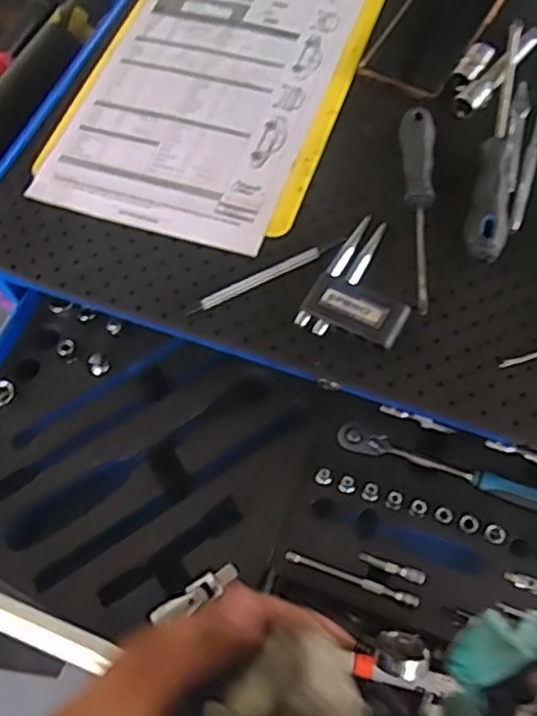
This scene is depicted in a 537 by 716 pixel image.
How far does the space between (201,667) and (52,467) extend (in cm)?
29.6

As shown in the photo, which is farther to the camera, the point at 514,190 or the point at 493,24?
the point at 493,24

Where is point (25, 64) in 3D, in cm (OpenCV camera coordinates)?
(-24.3, -29.4, 69.0)

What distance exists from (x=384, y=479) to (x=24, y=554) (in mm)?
287

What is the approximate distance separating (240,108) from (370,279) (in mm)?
210

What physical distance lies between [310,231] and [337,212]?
2.8 centimetres

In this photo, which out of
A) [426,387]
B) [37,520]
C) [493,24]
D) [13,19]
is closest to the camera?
[426,387]

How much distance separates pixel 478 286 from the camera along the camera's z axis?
0.53 meters

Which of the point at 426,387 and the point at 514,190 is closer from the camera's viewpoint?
the point at 426,387

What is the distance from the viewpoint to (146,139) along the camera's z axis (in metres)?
0.60

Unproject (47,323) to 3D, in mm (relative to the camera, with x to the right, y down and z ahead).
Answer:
(-200, -31, 621)

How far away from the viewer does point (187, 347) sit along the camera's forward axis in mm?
606

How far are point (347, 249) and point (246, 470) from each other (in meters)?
0.19

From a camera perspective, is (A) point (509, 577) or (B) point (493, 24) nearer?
(A) point (509, 577)

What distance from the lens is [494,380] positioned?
489 mm

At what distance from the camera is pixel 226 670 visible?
1.033ft

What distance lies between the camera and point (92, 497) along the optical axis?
0.55 m

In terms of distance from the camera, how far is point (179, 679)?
31.4 cm

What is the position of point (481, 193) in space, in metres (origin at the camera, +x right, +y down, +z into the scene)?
(0.167, -0.128, 0.537)

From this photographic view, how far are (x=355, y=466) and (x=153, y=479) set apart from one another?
0.16 m

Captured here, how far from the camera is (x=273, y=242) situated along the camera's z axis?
0.55 metres

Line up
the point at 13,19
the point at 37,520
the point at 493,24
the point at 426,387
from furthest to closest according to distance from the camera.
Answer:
the point at 13,19
the point at 493,24
the point at 37,520
the point at 426,387

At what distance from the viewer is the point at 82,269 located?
0.56 m
